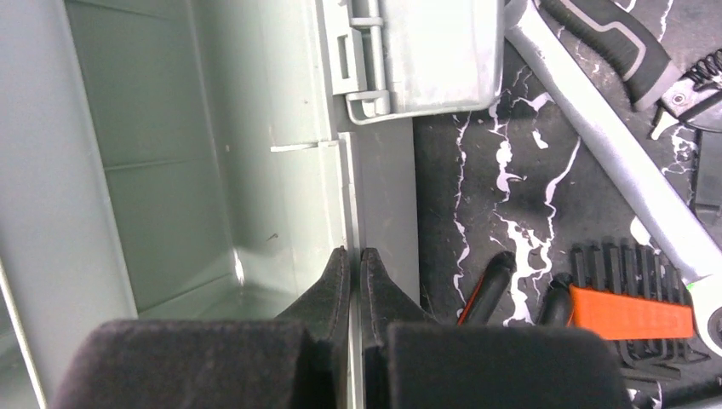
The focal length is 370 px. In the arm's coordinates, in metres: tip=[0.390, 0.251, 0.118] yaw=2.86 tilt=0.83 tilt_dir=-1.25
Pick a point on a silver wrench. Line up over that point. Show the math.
Silver wrench: at (685, 242)
Where the gripper would land: (443, 207)
Offset right in the image ≈ 0.120 m
Offset up in the image ≈ -0.003 m
Image right, in the arm's axes = (cos(yaw), sin(yaw)) = (cos(2.86), sin(2.86)) = (-0.961, 0.278)
Image up, in the arm's axes = (-sin(yaw), cos(yaw)) = (-0.278, -0.961)
Move = offset right × image right + offset up × image up = 0.120 × (-0.961, 0.278) + (-0.003) × (-0.278, -0.961) = (-0.114, 0.036) m
Target = tip + move = (0.390, 0.251) + (-0.114, 0.036) = (0.276, 0.287) m
Length of the move = √((-0.114)² + 0.036²) = 0.120 m
Lined up before the move (within 0.02 m)? 0.120 ≥ 0.02, so no
